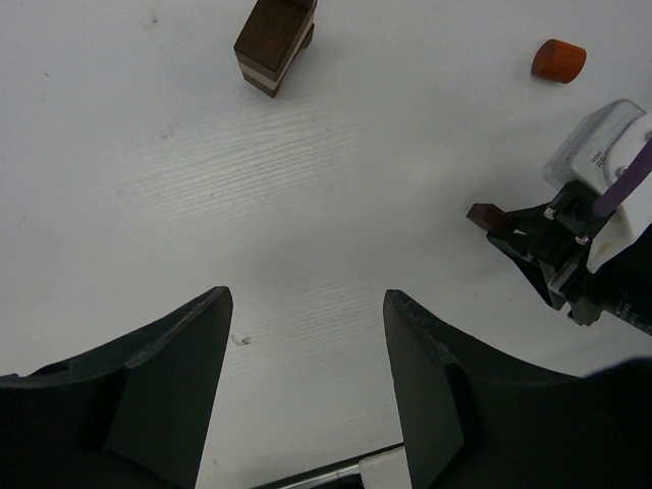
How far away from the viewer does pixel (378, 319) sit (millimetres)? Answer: Approx. 360 mm.
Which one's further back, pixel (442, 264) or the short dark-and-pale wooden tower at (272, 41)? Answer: Pixel (442, 264).
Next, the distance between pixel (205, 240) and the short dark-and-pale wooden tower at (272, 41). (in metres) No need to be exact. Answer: Approx. 0.17 m.
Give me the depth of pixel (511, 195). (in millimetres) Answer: Approx. 359 mm.
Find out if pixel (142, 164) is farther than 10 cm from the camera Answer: Yes.
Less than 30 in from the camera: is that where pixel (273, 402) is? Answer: Yes.
